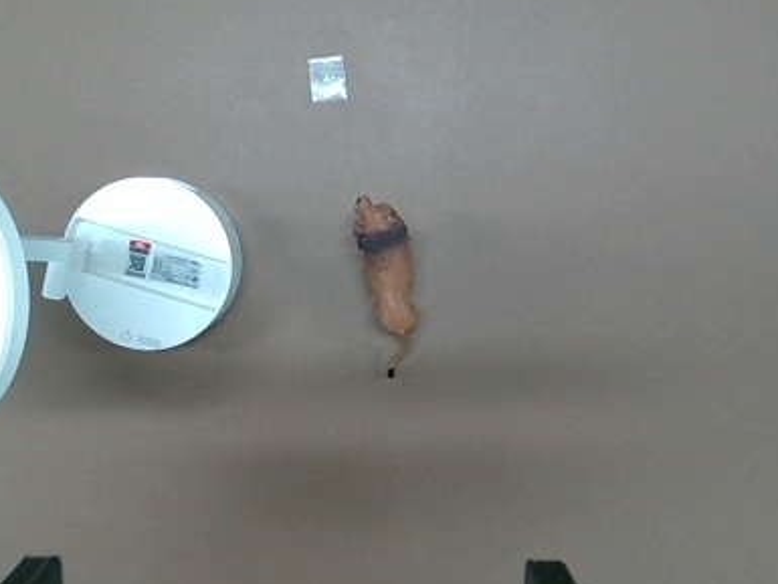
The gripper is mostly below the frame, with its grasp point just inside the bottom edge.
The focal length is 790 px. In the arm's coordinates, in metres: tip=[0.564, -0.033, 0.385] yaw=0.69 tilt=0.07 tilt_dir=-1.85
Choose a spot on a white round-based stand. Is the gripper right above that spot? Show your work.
White round-based stand: pixel (154, 265)
Going straight down, the gripper lands at: (362, 300)
Error right in the picture ~ -0.138 m
Error up in the picture ~ 0.029 m
Picture right, in the arm's axes = (cos(yaw), sin(yaw)) = (cos(0.69), sin(0.69)) = (0.771, 0.637)
Picture up, in the arm's axes = (-sin(yaw), cos(yaw)) = (-0.637, 0.771)
Move = error right * picture right + error up * picture up = -0.138 * (0.771, 0.637) + 0.029 * (-0.637, 0.771) = (-0.125, -0.066) m
Goal = tip + move = (0.564, -0.033) + (-0.125, -0.066) = (0.439, -0.099) m
Distance to move = sqrt((-0.125)**2 + (-0.066)**2) = 0.141 m
Lined up (within 0.02 m)? 0.141 >= 0.02, so no
